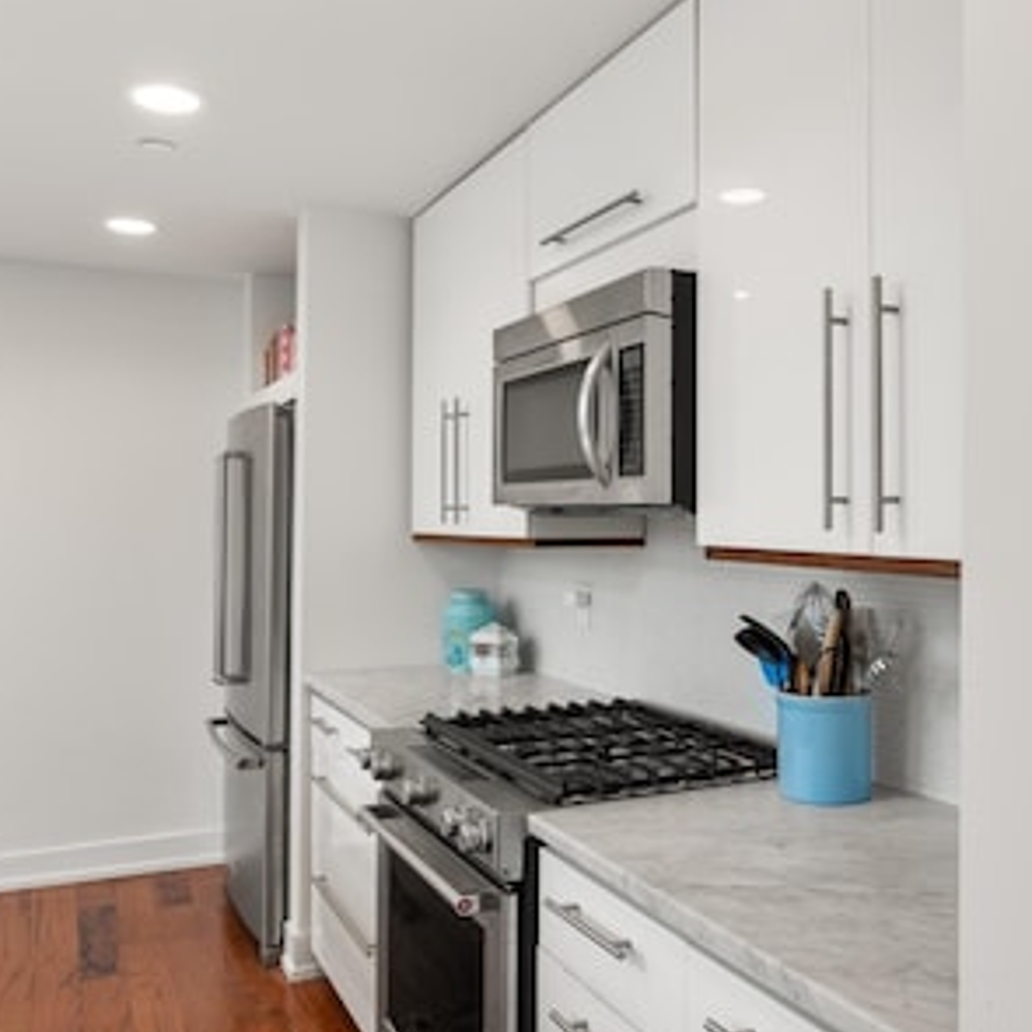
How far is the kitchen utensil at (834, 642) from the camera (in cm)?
196.8
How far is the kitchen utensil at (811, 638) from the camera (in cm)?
219.7
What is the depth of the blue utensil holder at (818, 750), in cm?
191.6
